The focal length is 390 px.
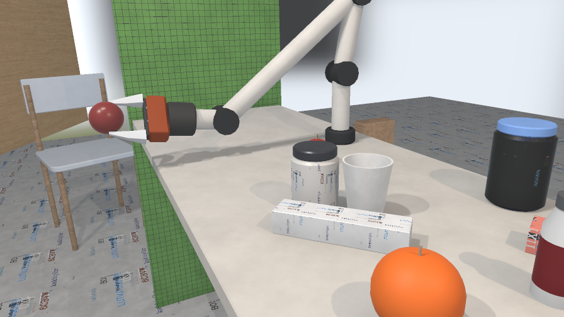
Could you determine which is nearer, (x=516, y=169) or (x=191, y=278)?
(x=516, y=169)

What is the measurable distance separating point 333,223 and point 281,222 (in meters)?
0.077

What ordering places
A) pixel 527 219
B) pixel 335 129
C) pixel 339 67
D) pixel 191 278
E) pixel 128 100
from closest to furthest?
1. pixel 527 219
2. pixel 128 100
3. pixel 339 67
4. pixel 335 129
5. pixel 191 278

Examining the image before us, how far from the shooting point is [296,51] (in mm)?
887

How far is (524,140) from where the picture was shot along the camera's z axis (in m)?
0.566

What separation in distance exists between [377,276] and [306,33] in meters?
0.666

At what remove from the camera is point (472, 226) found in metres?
0.560

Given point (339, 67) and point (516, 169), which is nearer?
point (516, 169)

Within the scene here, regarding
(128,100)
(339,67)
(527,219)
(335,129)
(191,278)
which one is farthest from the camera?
(191,278)

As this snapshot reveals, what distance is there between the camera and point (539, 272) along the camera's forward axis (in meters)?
0.398

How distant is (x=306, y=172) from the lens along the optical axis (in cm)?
57.2

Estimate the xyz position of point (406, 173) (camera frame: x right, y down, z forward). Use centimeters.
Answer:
(24.7, 3.1, 77.2)

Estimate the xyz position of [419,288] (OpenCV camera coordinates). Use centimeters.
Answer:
(11.5, 10.9, 32.4)

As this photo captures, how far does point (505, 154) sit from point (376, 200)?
213mm

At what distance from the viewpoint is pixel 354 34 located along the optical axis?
0.920m

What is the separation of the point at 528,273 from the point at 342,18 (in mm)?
669

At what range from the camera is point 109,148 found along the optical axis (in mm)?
2168

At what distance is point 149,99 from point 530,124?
0.706 m

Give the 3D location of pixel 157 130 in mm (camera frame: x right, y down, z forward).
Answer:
(-256, -58, 799)

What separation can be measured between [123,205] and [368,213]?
7.606 ft

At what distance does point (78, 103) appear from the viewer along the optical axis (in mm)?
2232

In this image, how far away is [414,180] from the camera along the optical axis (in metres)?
0.738
